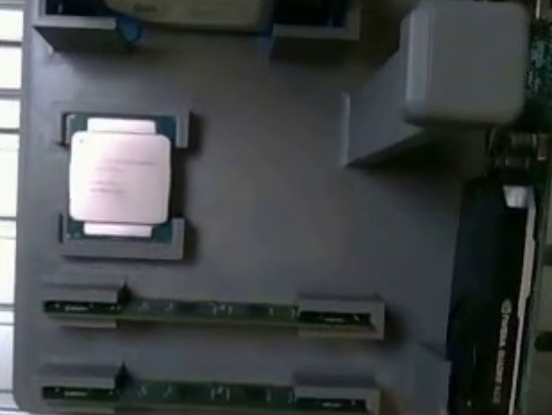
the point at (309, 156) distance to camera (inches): 12.3
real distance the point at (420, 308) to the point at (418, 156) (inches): 2.6
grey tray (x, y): (252, 156)
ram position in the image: (211, 396)
